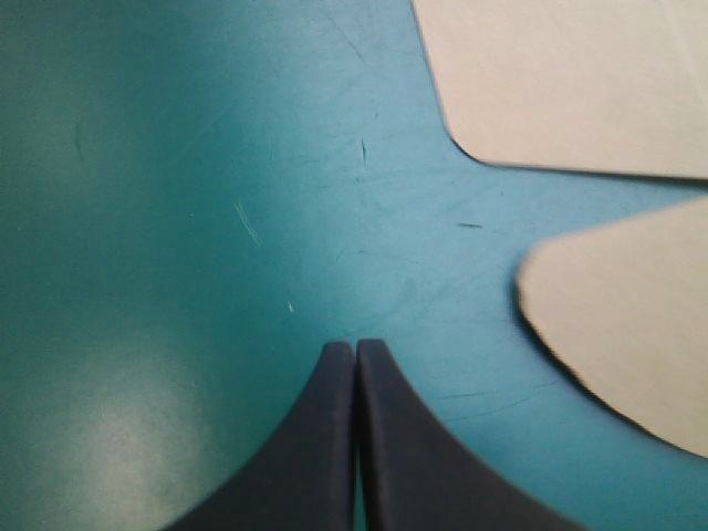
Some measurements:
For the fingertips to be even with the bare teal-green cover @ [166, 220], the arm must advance 9.3cm.
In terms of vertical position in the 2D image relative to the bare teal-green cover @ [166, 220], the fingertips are further down.
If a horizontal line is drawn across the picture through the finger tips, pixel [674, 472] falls below it.
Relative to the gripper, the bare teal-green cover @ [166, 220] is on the left.
